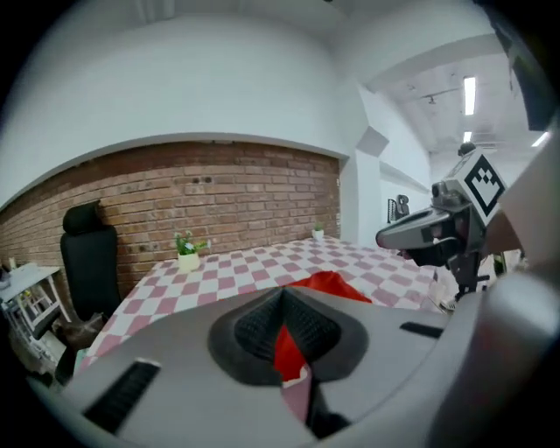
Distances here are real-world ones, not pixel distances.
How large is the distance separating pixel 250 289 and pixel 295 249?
419 millimetres

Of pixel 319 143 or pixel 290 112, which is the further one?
pixel 319 143

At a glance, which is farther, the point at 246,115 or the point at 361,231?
the point at 361,231

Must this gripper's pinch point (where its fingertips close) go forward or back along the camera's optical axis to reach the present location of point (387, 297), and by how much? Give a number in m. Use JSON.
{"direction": "forward", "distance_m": 0.192}

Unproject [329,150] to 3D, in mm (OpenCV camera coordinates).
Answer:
(361, -544, 878)

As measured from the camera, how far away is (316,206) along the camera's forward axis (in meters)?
1.041

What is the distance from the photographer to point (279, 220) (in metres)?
0.914

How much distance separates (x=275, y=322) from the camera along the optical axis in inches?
3.70

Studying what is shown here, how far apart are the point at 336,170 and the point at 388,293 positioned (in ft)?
3.504

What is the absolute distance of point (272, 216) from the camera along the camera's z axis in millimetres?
890

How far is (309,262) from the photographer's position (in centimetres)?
61.6

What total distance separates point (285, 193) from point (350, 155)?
0.666 metres

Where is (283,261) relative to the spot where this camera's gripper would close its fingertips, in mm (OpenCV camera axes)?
(7, 136, 531)

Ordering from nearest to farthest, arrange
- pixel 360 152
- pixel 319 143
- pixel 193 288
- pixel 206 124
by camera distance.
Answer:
pixel 193 288 < pixel 206 124 < pixel 319 143 < pixel 360 152

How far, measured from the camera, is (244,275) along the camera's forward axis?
1.692 feet

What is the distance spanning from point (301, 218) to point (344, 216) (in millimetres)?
448

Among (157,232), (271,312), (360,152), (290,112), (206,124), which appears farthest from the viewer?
(360,152)

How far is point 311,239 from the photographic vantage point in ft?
3.261

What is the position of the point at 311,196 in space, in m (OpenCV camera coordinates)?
(0.244, -0.210, 1.012)

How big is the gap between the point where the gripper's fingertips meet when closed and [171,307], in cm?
43.7

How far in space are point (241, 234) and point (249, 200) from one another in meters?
0.217

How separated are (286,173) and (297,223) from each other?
0.373 metres

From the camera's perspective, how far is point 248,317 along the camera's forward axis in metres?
0.068

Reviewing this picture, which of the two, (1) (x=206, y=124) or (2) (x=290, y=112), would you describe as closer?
(1) (x=206, y=124)

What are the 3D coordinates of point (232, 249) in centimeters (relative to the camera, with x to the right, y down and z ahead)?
(-30.5, 16.8, 79.5)

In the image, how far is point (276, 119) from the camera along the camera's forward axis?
67.8 centimetres

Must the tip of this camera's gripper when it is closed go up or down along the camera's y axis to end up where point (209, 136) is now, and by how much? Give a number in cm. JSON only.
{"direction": "up", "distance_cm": 51.8}
